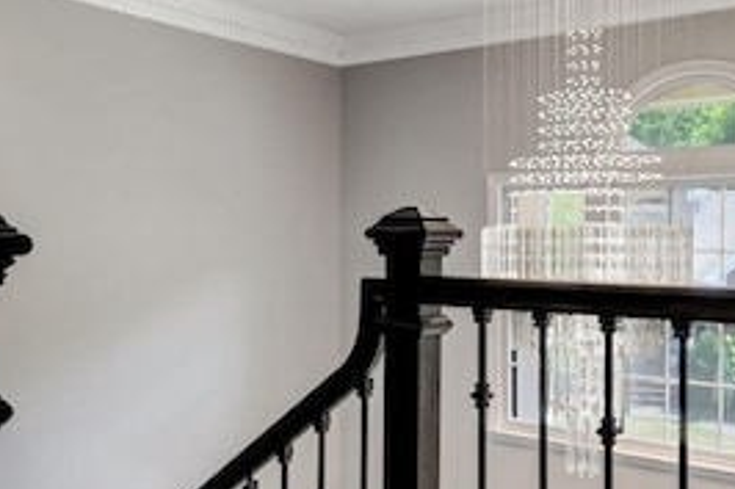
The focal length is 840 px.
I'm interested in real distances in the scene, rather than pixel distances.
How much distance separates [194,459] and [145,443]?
0.38 m

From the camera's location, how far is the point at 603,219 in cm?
307

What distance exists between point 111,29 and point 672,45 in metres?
2.66

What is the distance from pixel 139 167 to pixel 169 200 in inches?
9.7

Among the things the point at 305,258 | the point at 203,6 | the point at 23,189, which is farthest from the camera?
the point at 305,258

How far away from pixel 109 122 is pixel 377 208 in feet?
5.92

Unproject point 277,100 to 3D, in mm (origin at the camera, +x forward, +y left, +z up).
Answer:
(4800, 524, 827)

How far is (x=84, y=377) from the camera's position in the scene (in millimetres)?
3766

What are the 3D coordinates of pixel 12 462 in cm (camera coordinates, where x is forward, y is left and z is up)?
(345, 148, -90)

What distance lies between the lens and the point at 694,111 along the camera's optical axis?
4.12 m

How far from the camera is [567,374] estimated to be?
324 centimetres

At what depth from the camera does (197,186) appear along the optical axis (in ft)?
14.3

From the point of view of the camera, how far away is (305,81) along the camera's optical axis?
4988mm

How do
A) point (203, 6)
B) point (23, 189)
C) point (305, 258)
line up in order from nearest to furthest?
1. point (23, 189)
2. point (203, 6)
3. point (305, 258)

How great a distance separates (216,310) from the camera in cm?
448

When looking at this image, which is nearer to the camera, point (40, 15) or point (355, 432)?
point (40, 15)

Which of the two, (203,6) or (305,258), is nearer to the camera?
(203,6)

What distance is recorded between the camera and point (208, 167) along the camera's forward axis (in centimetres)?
439

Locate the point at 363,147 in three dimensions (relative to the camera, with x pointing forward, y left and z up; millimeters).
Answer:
(5184, 36, 599)

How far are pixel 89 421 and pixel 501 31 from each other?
2.80 metres

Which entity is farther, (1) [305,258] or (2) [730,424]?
(1) [305,258]

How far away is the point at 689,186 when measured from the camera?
4.16 m

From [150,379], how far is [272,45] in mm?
1962
